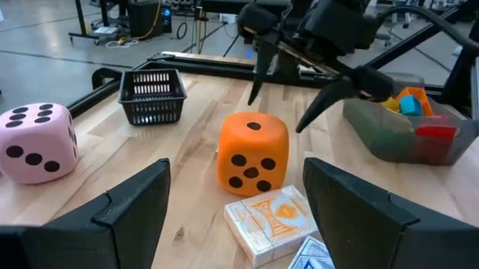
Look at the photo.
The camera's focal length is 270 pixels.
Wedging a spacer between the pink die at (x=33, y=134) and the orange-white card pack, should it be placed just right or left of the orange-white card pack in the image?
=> Left
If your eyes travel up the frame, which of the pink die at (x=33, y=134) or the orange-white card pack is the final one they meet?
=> The pink die
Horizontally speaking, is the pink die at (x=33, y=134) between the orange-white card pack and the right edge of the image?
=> No
